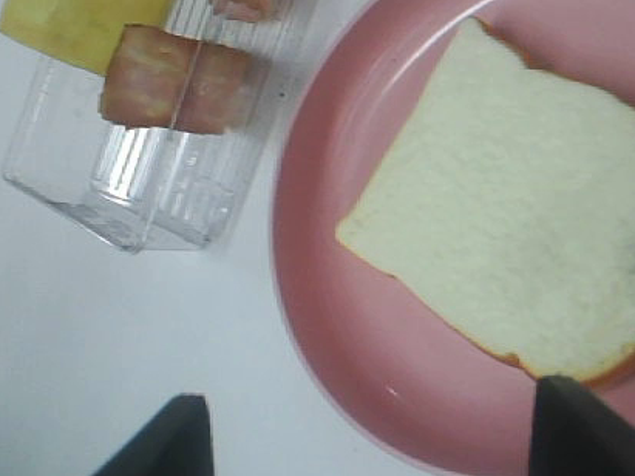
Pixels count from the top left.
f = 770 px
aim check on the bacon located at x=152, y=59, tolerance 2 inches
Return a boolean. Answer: false
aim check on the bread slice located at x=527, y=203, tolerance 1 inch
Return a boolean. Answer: false
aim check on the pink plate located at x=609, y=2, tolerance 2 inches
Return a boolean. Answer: false
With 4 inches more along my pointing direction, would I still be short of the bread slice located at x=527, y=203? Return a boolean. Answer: true
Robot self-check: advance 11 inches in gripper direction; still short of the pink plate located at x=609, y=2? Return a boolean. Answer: false
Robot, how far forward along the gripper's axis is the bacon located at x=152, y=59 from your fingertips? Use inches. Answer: roughly 9.6 inches
